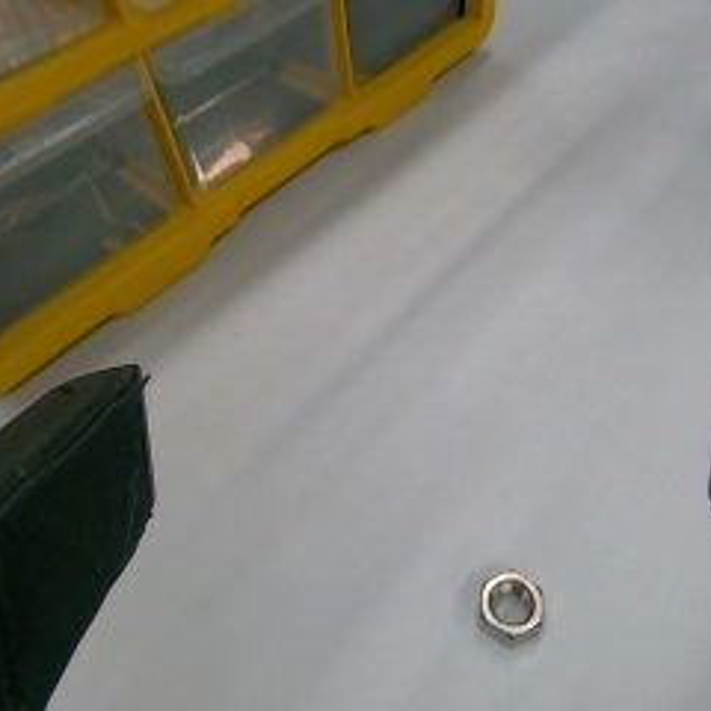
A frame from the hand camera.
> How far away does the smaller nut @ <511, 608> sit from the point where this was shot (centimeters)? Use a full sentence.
The range from the camera to the smaller nut @ <511, 608> is 22.5 centimeters.
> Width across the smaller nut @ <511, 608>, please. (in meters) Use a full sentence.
A grasp on the smaller nut @ <511, 608> requires a jaw opening of about 0.021 meters.
